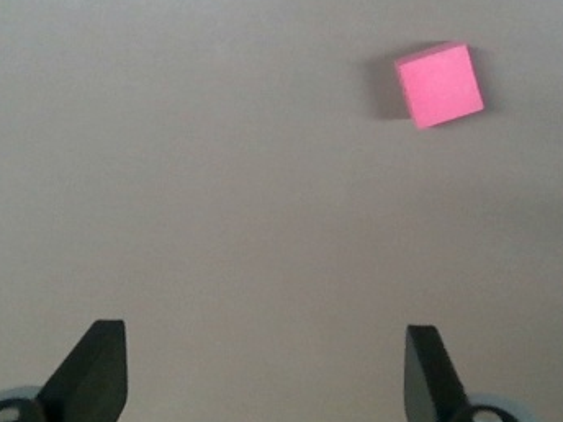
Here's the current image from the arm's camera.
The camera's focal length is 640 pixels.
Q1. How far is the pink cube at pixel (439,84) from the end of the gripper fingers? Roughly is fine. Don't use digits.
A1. Forty-two centimetres

